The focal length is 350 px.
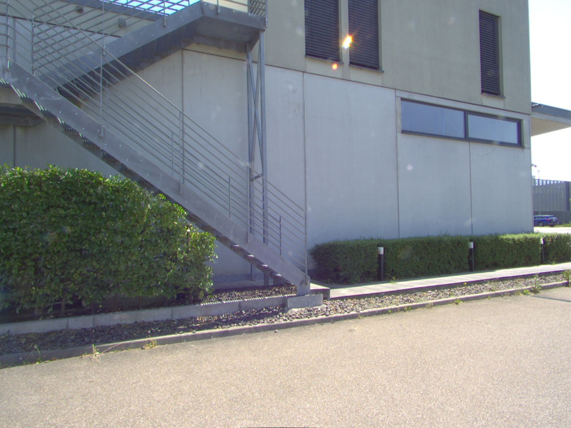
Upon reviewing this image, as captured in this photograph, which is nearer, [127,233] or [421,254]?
[127,233]

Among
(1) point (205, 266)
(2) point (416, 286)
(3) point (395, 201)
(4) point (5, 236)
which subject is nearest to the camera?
(4) point (5, 236)

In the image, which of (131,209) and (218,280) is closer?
(131,209)

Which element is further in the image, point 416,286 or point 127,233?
point 416,286

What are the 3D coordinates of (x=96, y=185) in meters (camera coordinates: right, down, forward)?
(-2.49, -0.36, 4.58)

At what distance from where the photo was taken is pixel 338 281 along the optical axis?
7552mm

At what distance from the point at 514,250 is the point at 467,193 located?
2030mm

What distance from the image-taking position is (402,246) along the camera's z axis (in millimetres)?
8029

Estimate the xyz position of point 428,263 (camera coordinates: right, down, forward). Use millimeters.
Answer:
(3392, 1124, 8346)

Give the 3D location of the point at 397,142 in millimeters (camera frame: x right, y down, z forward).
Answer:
(3071, -1896, 9711)

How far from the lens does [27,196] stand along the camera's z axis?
417 cm

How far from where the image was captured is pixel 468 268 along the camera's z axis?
8.96m

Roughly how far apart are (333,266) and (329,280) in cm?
29

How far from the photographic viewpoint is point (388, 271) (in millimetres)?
7939

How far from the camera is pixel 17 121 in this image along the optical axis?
19.9 feet

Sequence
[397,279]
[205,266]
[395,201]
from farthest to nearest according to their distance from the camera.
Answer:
1. [395,201]
2. [397,279]
3. [205,266]

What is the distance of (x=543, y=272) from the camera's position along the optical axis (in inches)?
342

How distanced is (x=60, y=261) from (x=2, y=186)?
1.07 m

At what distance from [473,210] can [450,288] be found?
15.1ft

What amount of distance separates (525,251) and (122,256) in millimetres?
10360

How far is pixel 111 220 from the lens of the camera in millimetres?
4582

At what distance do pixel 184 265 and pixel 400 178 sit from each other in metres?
6.74

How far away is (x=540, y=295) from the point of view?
725 cm
